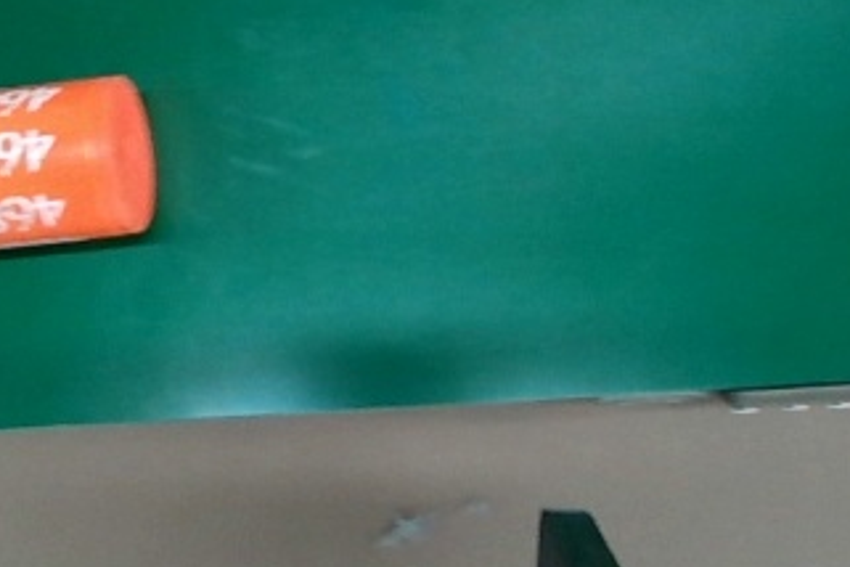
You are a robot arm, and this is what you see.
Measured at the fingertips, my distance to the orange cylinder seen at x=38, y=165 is six inches.
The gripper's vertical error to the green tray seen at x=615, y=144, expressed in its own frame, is two inches up.
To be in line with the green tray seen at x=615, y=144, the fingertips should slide four inches right.
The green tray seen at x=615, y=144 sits twelve inches from the camera.
